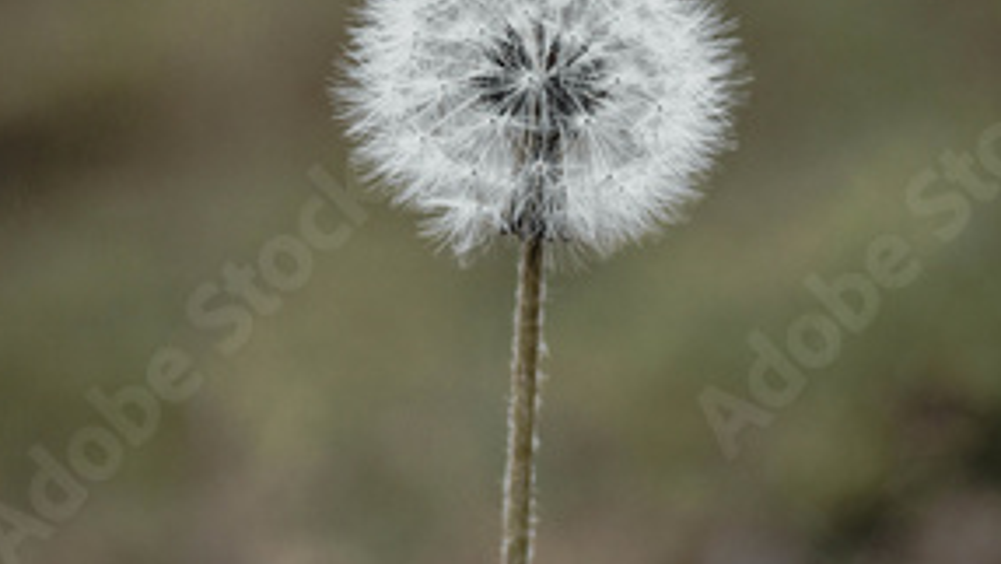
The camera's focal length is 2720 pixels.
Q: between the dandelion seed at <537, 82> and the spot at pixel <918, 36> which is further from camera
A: The spot at pixel <918, 36>, by depth.
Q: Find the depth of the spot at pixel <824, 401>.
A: Close to 36.5 centimeters.
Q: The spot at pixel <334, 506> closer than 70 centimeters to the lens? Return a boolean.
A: true
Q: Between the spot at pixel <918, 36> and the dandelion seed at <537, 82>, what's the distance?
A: My estimate is 8.6 centimeters.
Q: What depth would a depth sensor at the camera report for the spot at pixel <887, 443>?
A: That's 36.2 centimeters.
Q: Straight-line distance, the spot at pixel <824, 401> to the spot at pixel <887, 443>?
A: It comes to 1.0 centimeters.
